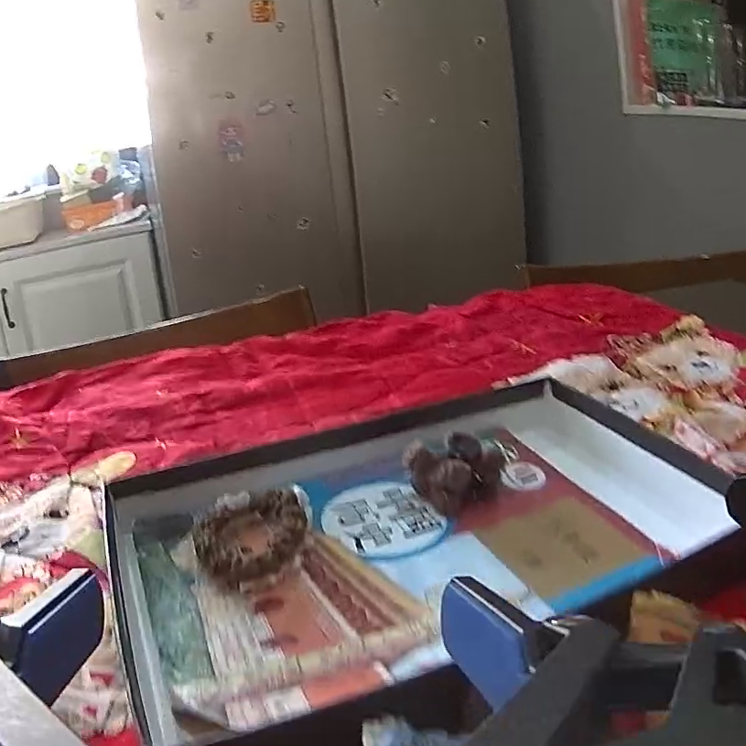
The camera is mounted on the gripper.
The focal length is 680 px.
Query: Sweeping your eyes across from the left edge, would the brown scrunchie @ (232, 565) be seen before or after the midpoint?
Result: before
Query: Where should a robot be, left or right of the brown scrunchie, to push it away from the side edge of the picture it's nearest?
Result: left
